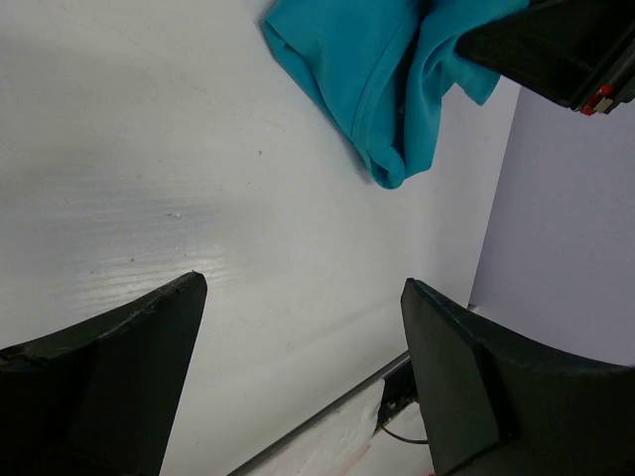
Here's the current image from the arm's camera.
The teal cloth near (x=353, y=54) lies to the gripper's right.
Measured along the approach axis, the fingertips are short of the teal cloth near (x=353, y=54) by 202 mm.
